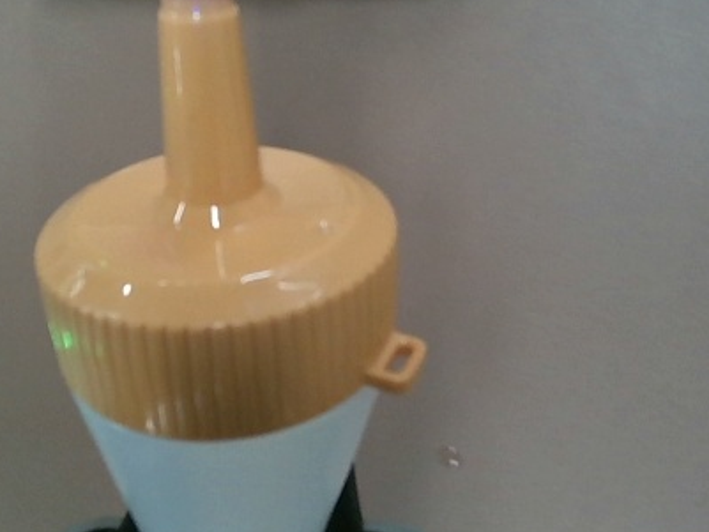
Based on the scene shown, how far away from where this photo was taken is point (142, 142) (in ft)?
1.029

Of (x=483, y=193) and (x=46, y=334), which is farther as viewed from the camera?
(x=46, y=334)

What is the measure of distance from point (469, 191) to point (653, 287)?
80 mm

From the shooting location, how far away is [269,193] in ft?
0.298

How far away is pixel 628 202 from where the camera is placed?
0.274m

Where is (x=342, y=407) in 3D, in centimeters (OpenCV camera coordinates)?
(-0.2, 1.8, 8.7)

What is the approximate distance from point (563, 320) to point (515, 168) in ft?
0.213

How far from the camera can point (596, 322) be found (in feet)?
0.931

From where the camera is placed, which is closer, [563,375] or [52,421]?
[563,375]

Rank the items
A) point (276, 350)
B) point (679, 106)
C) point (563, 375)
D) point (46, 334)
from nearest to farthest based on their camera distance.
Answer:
point (276, 350)
point (679, 106)
point (563, 375)
point (46, 334)

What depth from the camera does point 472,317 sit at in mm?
294

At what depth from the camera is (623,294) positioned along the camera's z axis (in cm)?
28.0

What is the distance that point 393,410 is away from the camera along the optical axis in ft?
1.007

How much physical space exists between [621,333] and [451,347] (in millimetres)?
67

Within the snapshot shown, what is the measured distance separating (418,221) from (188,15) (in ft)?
0.687

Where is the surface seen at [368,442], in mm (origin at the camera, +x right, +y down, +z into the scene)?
(6, 79, 312)

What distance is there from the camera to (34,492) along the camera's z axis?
35.6 centimetres

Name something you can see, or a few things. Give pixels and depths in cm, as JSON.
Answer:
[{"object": "sauce", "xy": [214, 349], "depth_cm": 7.3}]
